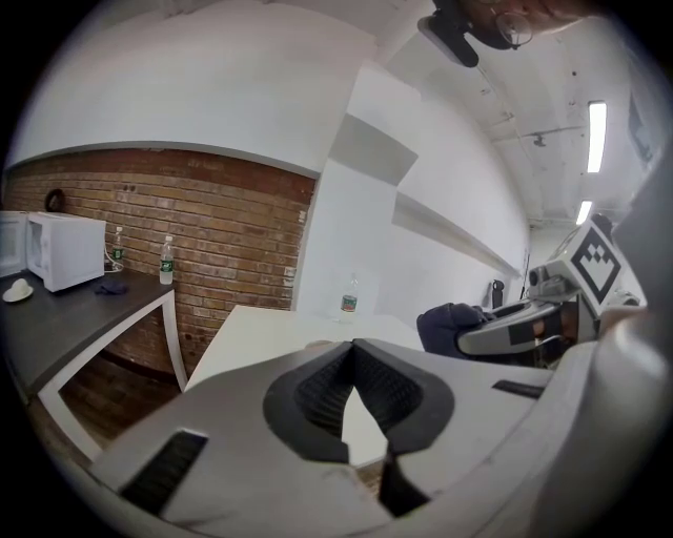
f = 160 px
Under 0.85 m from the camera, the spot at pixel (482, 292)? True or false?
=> false
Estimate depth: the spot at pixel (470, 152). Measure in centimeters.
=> 114.9 cm, roughly.
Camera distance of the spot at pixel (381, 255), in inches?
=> 31.8 in or so.
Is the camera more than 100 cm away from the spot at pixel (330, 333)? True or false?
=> false
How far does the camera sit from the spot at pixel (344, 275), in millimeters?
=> The camera is 738 mm from the spot at pixel (344, 275).
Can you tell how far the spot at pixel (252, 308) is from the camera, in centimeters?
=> The depth is 58.5 cm.
